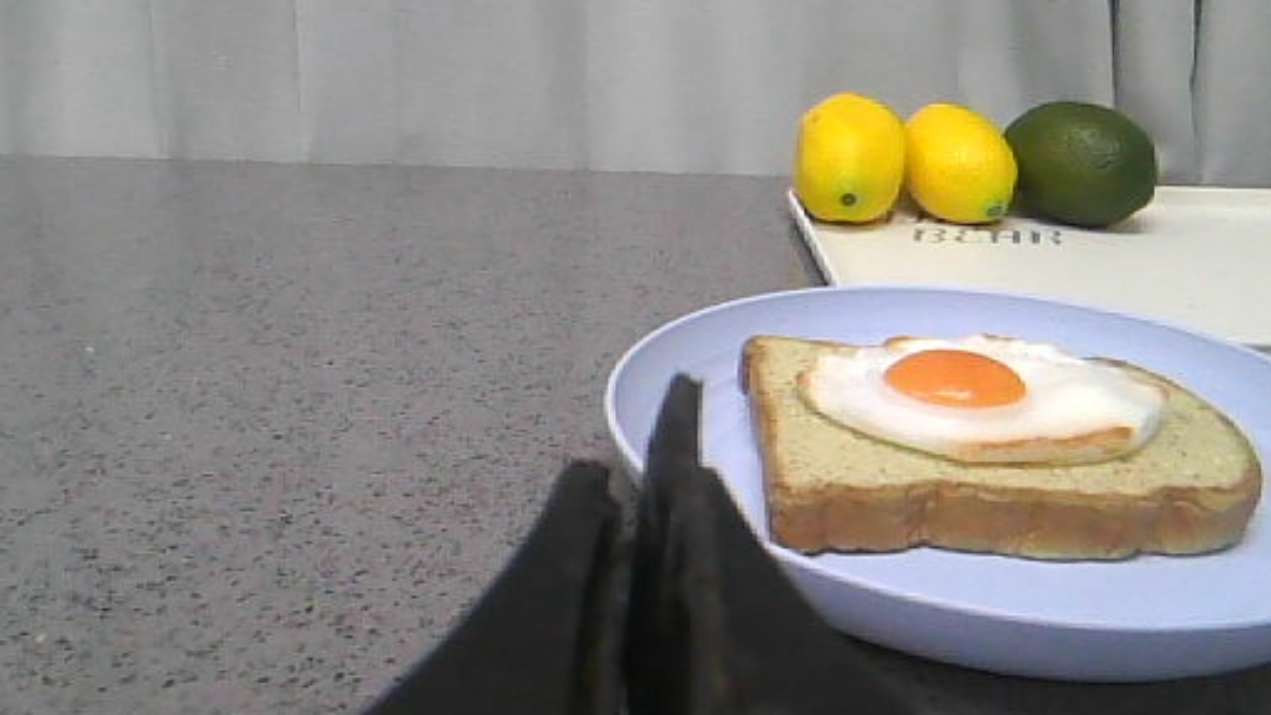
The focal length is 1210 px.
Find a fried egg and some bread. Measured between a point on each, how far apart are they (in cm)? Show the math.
Fried egg: at (979, 398), depth ≈ 35.0 cm
Bread: at (845, 490), depth ≈ 32.0 cm
Gap across the image ≈ 4.8 cm
Depth gap = 35.0 − 32.0 = 3.0 cm
Total distance = √(gap across the image² + depth gap²) = √(4.8² + 3.0²) = 5.7 cm
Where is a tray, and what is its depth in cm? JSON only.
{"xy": [1242, 266], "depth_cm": 60.7}
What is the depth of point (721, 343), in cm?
42.5
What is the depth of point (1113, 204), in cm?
65.0
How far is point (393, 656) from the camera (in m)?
0.285
